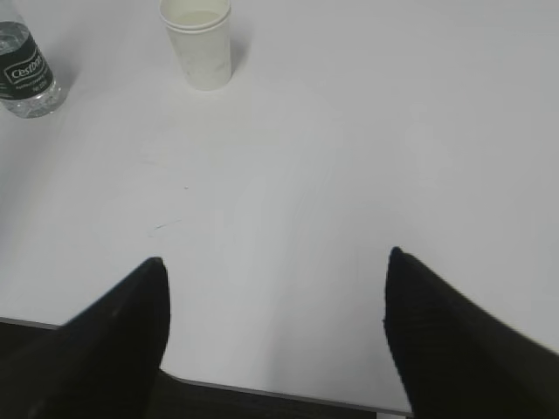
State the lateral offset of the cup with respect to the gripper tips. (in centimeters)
left 6.9

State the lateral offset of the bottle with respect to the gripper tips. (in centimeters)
left 23.1

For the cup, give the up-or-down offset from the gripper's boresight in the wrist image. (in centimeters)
up 3.6

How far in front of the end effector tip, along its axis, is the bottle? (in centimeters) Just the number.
32.6

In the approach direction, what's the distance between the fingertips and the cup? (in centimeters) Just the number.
34.7

